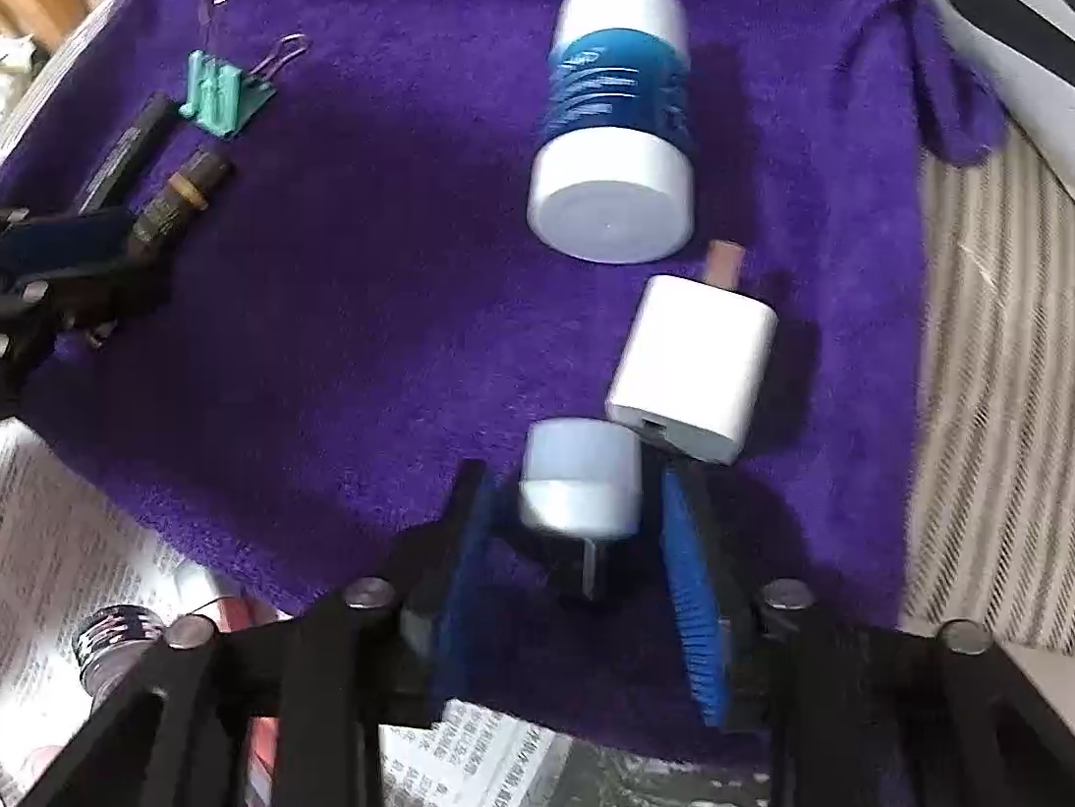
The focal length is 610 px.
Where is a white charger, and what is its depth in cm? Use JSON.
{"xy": [699, 346], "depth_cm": 11.2}
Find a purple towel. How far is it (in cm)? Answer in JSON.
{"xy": [366, 324], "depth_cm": 15.1}
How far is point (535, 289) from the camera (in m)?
0.15
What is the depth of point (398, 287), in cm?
15.4
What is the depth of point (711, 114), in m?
0.17
